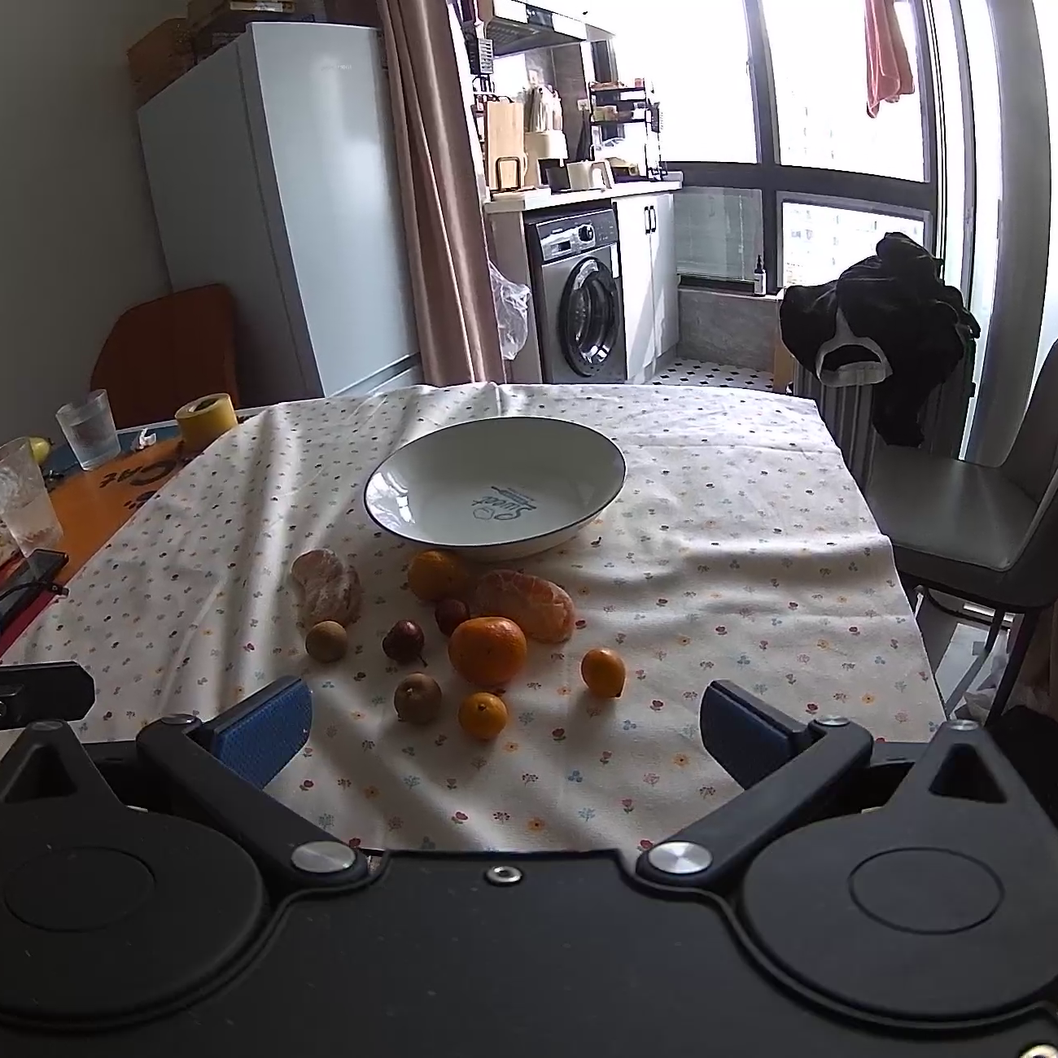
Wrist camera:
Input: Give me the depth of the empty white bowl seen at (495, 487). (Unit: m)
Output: About 0.530 metres from the camera.
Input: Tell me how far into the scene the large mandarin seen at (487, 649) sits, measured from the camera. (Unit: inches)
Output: Depth: 13.2 inches.
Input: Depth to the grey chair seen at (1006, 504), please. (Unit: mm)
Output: It's about 895 millimetres away.
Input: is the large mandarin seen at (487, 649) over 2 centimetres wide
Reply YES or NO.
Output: YES.
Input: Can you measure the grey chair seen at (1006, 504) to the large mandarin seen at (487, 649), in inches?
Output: About 45.7 inches.
